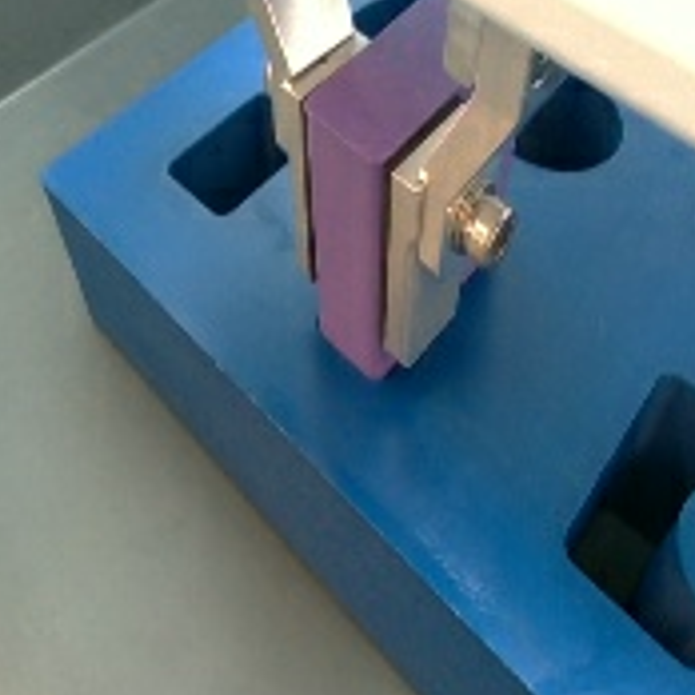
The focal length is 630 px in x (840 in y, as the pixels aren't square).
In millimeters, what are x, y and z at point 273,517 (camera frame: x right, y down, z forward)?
(-22, 39, 186)

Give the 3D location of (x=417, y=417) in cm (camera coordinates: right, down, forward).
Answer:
(1.7, 1.3, 15.0)

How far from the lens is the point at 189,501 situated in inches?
7.73

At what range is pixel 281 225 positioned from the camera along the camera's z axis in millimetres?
184

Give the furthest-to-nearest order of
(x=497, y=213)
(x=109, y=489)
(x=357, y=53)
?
(x=109, y=489) → (x=357, y=53) → (x=497, y=213)

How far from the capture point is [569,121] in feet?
0.744

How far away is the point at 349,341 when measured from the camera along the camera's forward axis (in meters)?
0.152

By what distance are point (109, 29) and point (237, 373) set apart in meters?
0.249

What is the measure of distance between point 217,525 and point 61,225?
0.090m

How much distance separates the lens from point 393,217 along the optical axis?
0.123 meters

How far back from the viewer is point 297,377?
15.6 centimetres

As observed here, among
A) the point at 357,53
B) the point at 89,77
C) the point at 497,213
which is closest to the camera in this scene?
the point at 497,213

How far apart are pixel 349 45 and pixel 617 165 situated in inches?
3.94

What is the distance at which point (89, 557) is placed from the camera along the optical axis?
18.7cm

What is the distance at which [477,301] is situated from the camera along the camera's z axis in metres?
0.168

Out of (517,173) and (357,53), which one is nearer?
(357,53)

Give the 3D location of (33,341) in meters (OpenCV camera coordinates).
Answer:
(-0.117, -0.002, 0.232)

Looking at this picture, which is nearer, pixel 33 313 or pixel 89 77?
pixel 33 313

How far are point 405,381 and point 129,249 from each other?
0.086 meters

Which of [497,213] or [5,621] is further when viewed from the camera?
[5,621]

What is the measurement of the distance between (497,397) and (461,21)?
0.071 m

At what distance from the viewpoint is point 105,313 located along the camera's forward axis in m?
0.217

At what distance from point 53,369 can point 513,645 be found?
0.178 meters
